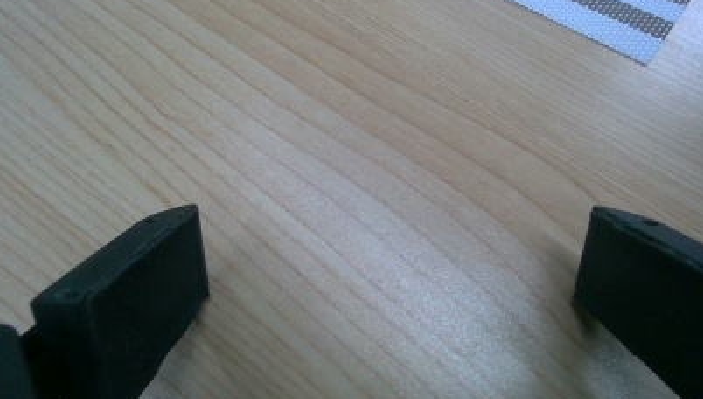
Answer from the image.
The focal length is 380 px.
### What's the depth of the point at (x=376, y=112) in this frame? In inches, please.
The point at (x=376, y=112) sits about 4.8 inches away.

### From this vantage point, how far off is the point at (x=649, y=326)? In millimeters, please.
Maybe 68 millimeters.

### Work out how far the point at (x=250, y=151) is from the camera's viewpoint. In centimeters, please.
Estimated at 11.7 centimeters.

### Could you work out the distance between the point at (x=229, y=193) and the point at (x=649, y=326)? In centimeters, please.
That's roughly 10.3 centimeters.

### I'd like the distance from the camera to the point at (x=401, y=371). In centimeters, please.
9.2 centimeters from the camera.

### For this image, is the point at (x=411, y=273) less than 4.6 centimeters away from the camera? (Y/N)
N.

